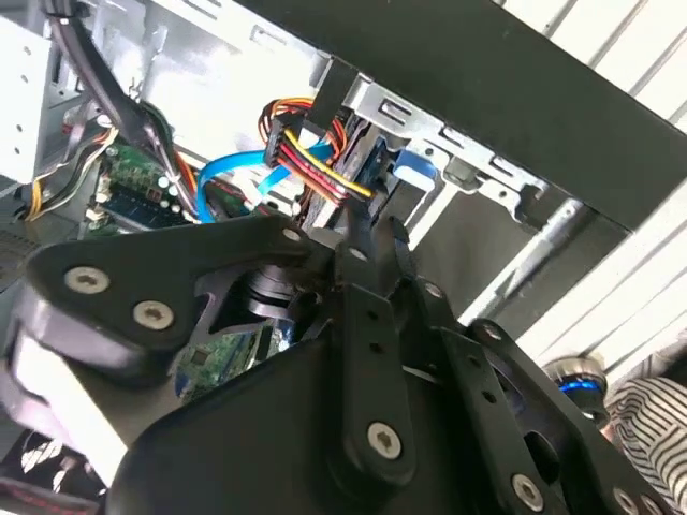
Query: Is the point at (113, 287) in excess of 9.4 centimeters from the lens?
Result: no
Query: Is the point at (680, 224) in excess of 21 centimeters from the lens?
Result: yes
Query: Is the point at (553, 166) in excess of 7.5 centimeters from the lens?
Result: yes
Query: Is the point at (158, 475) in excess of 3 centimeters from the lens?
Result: yes
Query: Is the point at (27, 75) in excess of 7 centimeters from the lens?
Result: yes
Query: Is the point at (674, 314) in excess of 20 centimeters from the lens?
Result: yes
